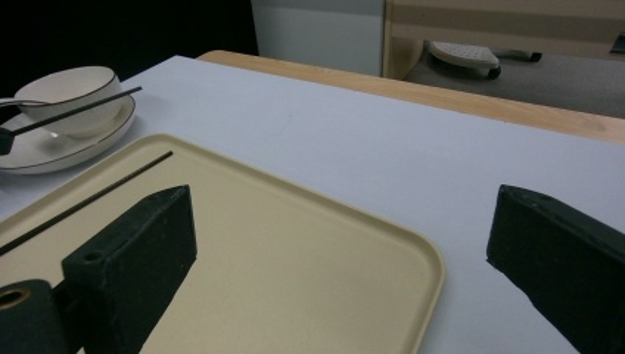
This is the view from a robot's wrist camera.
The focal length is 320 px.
Question: How far is the spot at (516, 127) from me, looking through this camera? Tell me briefly.
Answer: 372 millimeters.

Question: Depth to the spot at (143, 171), please. Tell me briefly.
Answer: 364 millimeters, roughly.

Question: The spot at (77, 202) and the spot at (276, 242): which one is nearer to the camera? Tell me briefly.
Answer: Going with the spot at (276, 242).

Question: Can you estimate how far the spot at (77, 202) is from the spot at (276, 242)? Tell me briefly.
Answer: Roughly 225 millimeters.

Question: Tell me the distance between the spot at (316, 86) and the spot at (473, 217). Tell me briefly.
Answer: They're about 308 millimeters apart.

Question: Who's closer to the camera, the spot at (473, 217) or the spot at (316, 86)? Tell me briefly.
Answer: The spot at (473, 217) sits closer.

